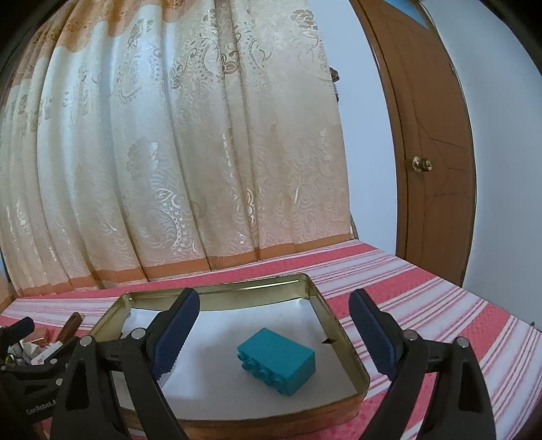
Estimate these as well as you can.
[request] is the spot at column 249, row 302 behind the spot at column 145, row 337 depth-wise
[reply] yes
[request] Which of the spot at column 268, row 97 or the spot at column 237, row 365 is the shorter distance from the camera? Answer in a sentence.
[reply] It's the spot at column 237, row 365.
[request] Which is closest to the camera between the spot at column 156, row 307 and the spot at column 409, row 263? Tell me briefly.
[reply] Looks like the spot at column 156, row 307.
[request] How far back from the lens is the spot at column 375, row 255? Tell me briefly.
[reply] Approximately 42.2 centimeters.
[request] Based on this photo, what's the distance between the spot at column 268, row 97 and the spot at column 375, row 255? Tell me briefly.
[reply] Just about 40.4 centimeters.
